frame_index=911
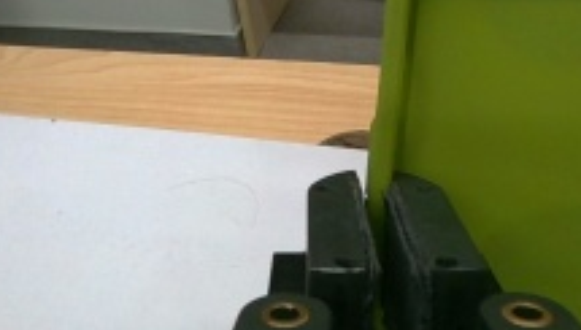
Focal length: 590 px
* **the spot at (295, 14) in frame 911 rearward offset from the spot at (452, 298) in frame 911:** 160.0 cm
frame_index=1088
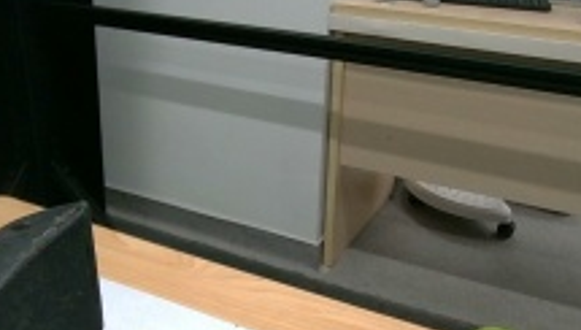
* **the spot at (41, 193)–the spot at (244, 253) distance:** 58.7 cm
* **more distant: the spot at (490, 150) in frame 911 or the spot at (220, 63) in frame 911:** the spot at (220, 63) in frame 911
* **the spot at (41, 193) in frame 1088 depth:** 164.3 cm
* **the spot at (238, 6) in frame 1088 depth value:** 150.9 cm
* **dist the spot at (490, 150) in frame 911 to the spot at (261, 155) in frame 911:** 16.9 cm
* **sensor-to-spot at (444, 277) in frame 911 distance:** 6.9 cm
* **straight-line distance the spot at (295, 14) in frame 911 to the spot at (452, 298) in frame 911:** 165.9 cm
